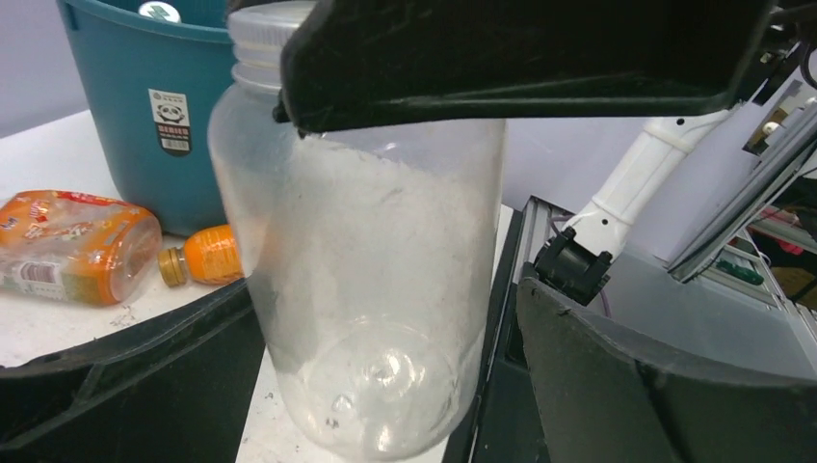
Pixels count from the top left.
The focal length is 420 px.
Q1. If the hand keeps moving straight where it points, how far until the fingertips are level with the small orange bottle at (205,259)?
A1. about 183 mm

Q2. Relative to my fingertips, how far to the side is the small orange bottle at (205,259)?
A2. left: 215 mm

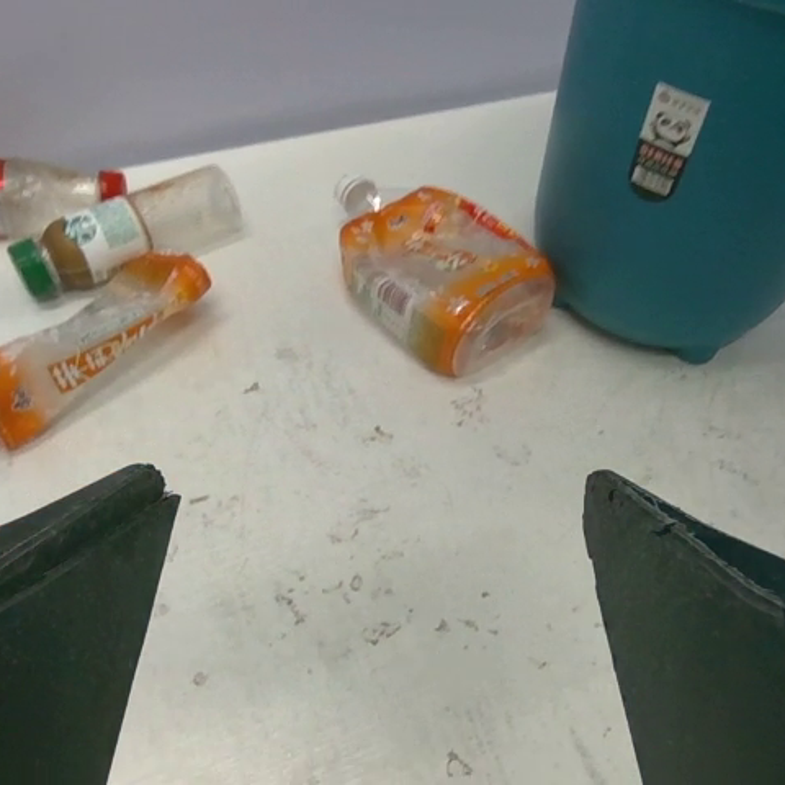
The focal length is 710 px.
Q3. If the hand keeps moving straight where it points, how far until the fingertips are level with the teal bin at (744,107)?
A3. about 265 mm

Q4. Relative to my fingertips, how far to the side is the white sticker at (677,110)?
A4. right: 152 mm

